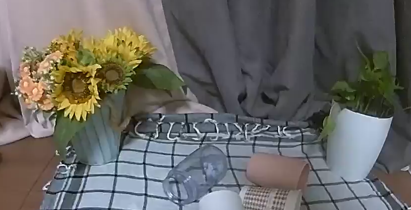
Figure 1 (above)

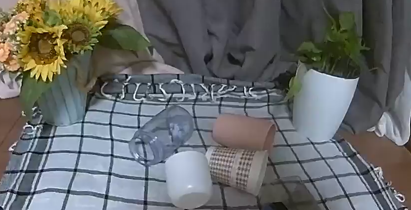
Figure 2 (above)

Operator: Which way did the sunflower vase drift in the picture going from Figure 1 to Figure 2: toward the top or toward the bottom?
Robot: toward the top
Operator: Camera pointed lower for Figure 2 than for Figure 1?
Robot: yes
